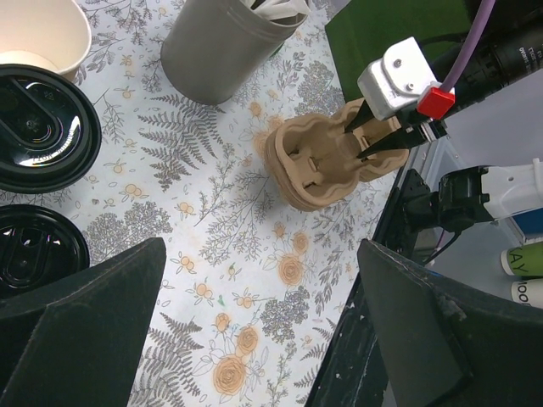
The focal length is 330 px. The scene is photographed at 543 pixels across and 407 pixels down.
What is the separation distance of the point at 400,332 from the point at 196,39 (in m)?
0.332

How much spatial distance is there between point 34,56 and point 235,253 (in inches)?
11.10

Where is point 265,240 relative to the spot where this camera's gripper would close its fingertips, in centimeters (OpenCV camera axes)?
(0.3, 2.6, 28.1)

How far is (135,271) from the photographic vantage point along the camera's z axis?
0.384 ft

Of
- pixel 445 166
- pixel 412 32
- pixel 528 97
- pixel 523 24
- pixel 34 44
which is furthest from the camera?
pixel 445 166

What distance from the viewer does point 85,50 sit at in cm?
26.2

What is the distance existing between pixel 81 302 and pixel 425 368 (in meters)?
0.092

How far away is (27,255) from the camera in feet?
0.827

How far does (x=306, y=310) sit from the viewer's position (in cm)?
44.2

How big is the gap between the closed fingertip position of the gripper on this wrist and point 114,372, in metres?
0.073

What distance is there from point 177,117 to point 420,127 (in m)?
0.266

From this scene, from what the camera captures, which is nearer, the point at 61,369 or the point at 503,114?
the point at 61,369

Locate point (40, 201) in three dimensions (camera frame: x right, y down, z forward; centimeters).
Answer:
(-20.5, -0.5, 30.1)

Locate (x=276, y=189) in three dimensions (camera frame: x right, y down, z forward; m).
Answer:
(0.016, -0.023, 0.458)

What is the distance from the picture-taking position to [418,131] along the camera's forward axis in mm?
294

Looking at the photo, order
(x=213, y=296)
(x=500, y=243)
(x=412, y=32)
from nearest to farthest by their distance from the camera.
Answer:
(x=213, y=296) → (x=412, y=32) → (x=500, y=243)

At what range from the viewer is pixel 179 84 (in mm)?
396

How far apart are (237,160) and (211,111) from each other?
0.233ft

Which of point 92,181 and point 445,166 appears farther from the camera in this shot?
point 445,166

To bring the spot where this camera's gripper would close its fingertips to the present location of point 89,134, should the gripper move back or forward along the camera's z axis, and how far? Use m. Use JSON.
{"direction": "forward", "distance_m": 0.092}

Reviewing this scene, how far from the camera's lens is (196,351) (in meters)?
0.350

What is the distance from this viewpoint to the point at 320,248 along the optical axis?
480 mm

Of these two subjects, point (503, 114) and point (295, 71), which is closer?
point (295, 71)

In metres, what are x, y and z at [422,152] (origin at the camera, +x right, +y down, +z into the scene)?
(0.335, -0.116, 0.705)

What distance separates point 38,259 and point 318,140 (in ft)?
1.034

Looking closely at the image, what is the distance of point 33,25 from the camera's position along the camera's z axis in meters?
0.277

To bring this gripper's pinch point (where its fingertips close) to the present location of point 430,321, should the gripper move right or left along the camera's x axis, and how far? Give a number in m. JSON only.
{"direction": "right", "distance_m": 0.045}
